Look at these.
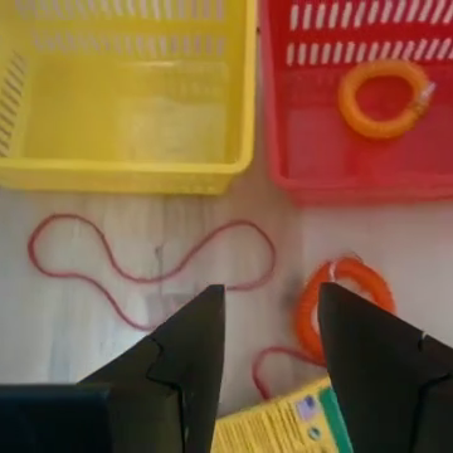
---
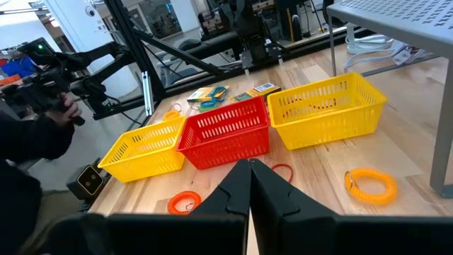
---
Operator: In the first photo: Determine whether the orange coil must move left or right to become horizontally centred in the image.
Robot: Left.
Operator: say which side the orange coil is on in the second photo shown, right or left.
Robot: Right.
